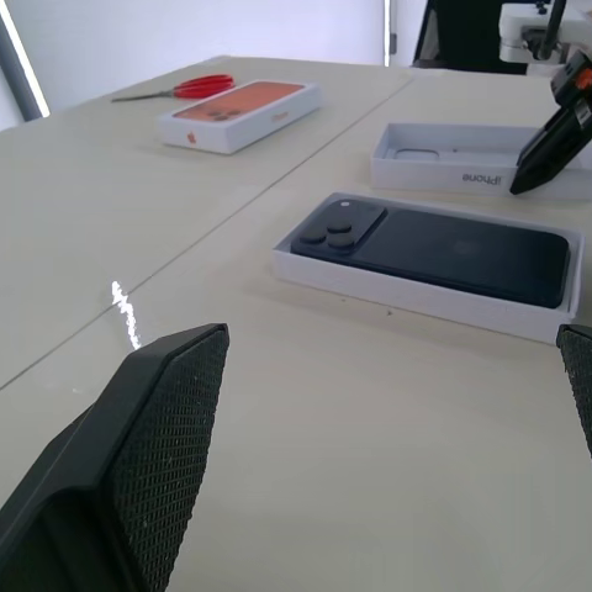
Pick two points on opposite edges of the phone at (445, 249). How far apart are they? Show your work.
Actual size ≈ 15.6 cm
Edge pixels: (309, 224), (566, 273)
Size in the image = sqrt((566 - 309)^2 + (273 - 224)^2) = 262 px
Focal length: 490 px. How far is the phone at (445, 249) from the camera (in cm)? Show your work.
Distance from the camera = focal length * actual size / size in the image = 490 * 15.6 / 262 = 29.2 cm
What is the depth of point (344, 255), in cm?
28.8
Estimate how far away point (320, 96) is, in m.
0.59
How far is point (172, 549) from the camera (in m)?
0.07
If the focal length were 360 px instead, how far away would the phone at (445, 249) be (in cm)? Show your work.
Distance from the camera = focal length * actual size / size in the image = 360 * 15.6 / 262 = 21.4 cm
